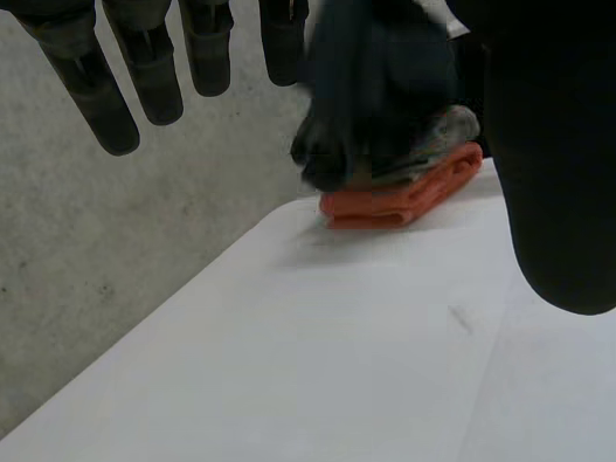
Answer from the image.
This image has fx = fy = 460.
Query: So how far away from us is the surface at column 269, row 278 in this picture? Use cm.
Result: about 65.8 cm
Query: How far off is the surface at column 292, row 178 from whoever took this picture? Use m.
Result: about 1.064 m
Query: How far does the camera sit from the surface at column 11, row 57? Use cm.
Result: about 61.2 cm
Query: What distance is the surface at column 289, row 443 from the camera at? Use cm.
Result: about 34.7 cm
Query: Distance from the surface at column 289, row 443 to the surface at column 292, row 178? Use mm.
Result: about 772 mm
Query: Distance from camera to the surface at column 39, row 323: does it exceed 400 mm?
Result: yes
